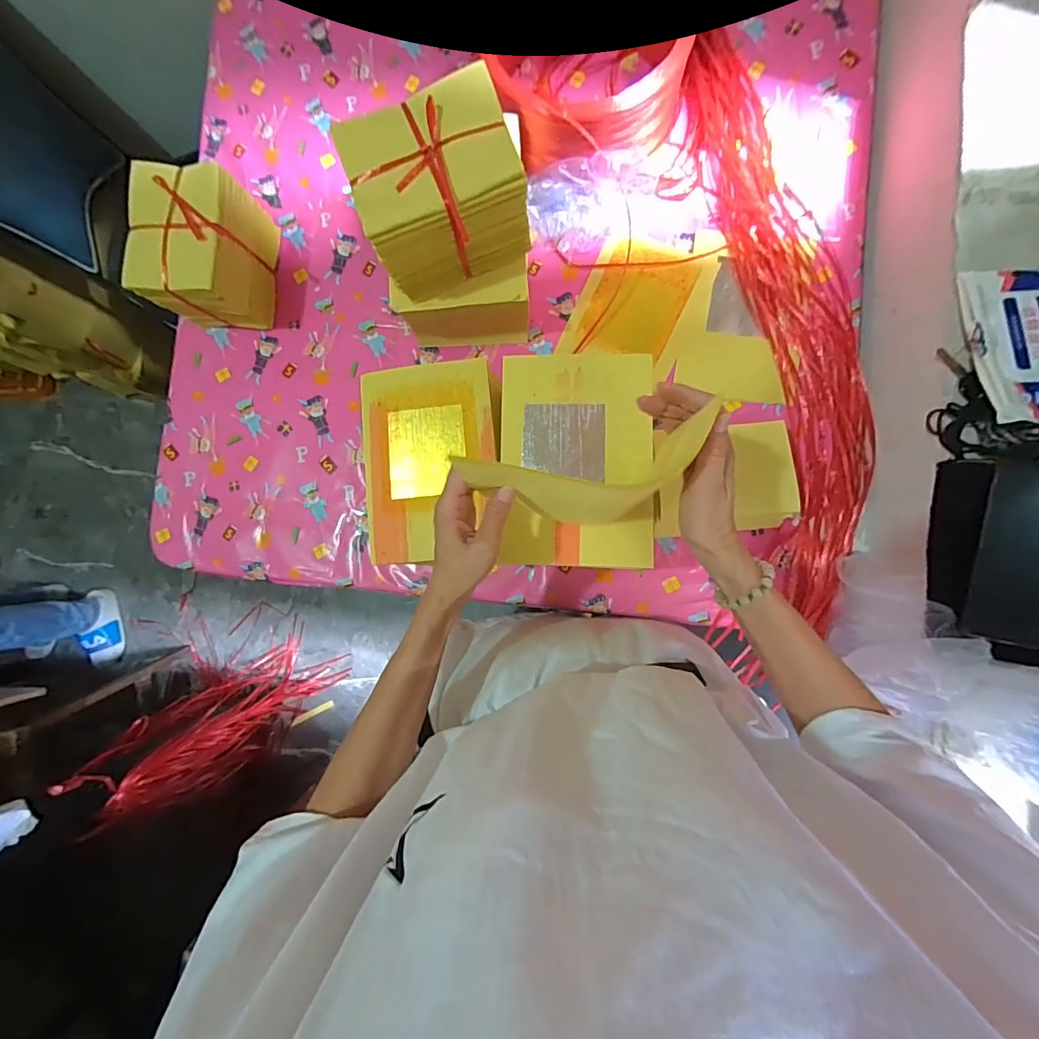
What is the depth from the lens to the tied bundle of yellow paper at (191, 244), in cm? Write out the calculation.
Edges: (202, 162), (202, 327)
Real span across the line of sight ~ 22.9 cm
Span in the image = 327 - 162 = 165 px
Focal length ~ 460 px
Depth = focal length * real span / span in the image = 460 * 22.9 / 165 = 63.8 cm
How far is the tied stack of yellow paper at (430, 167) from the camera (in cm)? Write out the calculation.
Edges: (454, 72), (522, 274)
Real span across the line of sight ~ 22.8 cm
Span in the image = sqrt((522 - 454)**2 + (274 - 72)**2) = 213 px
Depth = focal length * real span / span in the image = 460 * 22.8 / 213 = 49.2 cm
